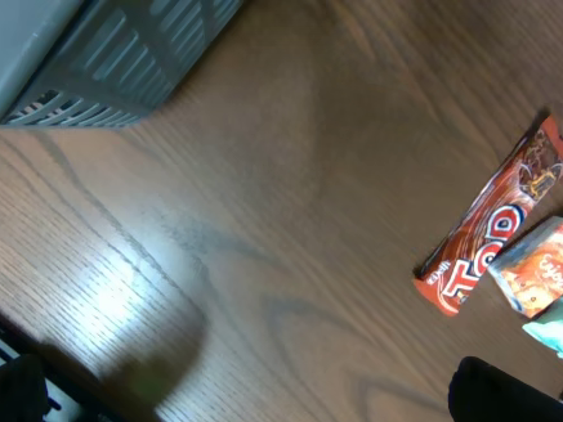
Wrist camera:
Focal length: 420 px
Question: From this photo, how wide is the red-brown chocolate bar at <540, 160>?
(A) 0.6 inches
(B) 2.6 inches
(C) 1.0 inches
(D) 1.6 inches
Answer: (D)

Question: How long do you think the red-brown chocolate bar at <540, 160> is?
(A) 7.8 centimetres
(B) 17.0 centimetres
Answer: (B)

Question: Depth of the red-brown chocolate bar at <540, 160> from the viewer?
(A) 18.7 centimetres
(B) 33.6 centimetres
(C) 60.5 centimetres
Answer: (B)

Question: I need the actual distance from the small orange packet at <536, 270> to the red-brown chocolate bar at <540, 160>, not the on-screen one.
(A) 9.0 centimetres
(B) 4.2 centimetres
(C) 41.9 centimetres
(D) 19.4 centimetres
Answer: (A)

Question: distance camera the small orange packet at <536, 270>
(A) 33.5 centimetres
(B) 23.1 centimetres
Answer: (A)

